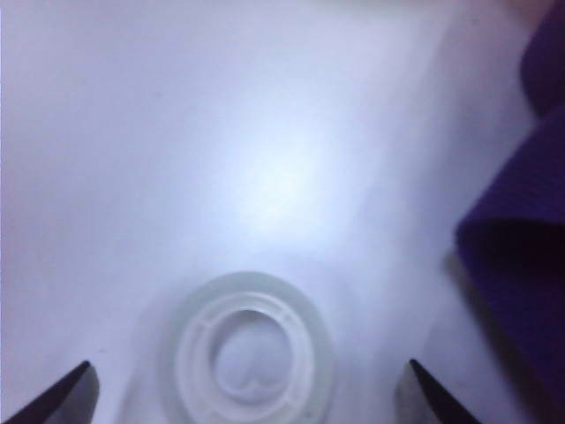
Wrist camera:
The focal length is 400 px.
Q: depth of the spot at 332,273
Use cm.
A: Approximately 13 centimeters.
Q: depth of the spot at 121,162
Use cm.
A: Approximately 14 centimeters.
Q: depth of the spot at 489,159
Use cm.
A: Approximately 13 centimeters.
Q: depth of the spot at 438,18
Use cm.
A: Approximately 15 centimeters.
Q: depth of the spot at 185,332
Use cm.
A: Approximately 13 centimeters.
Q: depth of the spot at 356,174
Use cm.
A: Approximately 14 centimeters.
